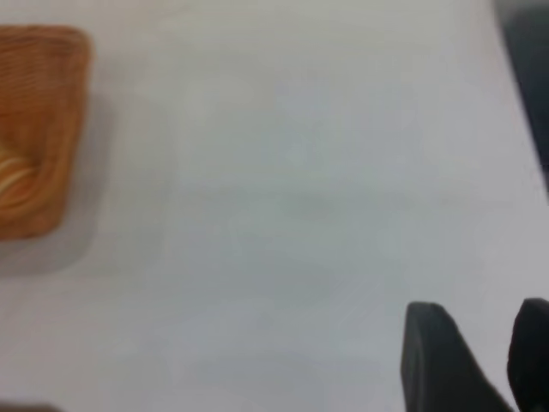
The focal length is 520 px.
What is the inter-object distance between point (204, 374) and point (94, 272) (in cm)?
13.1

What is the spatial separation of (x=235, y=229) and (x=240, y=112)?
0.463ft

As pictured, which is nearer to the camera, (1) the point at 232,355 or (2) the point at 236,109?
(1) the point at 232,355

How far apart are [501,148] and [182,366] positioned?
384mm

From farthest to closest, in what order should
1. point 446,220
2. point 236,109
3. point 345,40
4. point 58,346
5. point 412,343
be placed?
point 345,40
point 236,109
point 446,220
point 58,346
point 412,343

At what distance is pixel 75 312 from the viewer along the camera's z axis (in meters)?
0.432

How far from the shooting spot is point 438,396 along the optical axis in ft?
0.283

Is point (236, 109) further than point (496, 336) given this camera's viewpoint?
Yes

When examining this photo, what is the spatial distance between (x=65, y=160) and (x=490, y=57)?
482 mm

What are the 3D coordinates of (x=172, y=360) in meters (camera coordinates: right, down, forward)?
(-0.077, 0.119, 0.416)

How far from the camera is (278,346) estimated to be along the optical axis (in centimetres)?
42.6

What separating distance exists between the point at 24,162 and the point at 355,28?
40.0cm

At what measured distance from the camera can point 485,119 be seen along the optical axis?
564mm

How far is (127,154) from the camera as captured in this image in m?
0.517

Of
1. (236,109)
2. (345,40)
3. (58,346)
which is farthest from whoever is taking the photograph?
(345,40)

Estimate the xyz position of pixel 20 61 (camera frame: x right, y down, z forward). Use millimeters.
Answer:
(-234, -140, 493)

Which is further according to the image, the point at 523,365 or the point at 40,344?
the point at 40,344

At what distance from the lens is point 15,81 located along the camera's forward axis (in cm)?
50.4

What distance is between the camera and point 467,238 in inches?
19.22

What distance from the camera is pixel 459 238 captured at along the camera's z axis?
48.8 centimetres

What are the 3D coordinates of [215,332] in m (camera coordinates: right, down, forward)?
(-0.045, 0.100, 0.429)

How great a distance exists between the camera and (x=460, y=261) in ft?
1.559

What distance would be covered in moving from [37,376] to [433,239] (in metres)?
0.355
